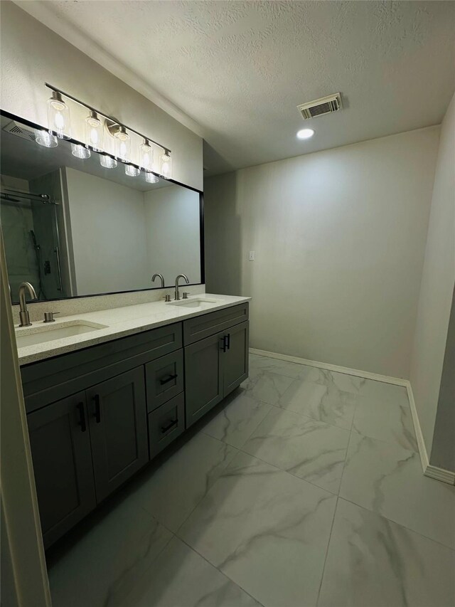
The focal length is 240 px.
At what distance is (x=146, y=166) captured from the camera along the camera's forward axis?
1771mm

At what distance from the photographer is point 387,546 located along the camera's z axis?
3.40ft

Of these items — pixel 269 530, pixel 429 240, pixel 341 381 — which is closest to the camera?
pixel 269 530

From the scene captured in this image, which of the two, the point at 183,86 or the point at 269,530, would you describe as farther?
the point at 183,86

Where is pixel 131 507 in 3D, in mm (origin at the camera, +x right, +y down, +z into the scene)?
(-478, 1009, 1199)

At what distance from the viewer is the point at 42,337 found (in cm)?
121

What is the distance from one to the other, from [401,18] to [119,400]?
2266 mm

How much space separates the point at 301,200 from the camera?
8.73 feet

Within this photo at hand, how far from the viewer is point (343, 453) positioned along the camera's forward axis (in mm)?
1544

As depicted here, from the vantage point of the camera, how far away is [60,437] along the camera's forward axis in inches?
36.4

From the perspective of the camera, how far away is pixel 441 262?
1550mm

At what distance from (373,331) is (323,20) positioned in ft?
7.68

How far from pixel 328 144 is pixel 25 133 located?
241cm

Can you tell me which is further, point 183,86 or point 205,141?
point 205,141

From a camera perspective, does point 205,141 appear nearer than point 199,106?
No

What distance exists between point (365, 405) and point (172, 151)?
2646mm

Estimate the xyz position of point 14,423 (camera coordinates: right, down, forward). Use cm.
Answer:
(-38, 21, 43)

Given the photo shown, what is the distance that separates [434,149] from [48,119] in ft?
9.25

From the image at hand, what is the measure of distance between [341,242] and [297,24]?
172cm

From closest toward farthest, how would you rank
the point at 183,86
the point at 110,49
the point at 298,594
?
1. the point at 298,594
2. the point at 110,49
3. the point at 183,86

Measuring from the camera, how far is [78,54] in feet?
4.39

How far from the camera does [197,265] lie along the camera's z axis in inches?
95.0

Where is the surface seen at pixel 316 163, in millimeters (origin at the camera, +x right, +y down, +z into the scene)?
(930, -1472, 2541)
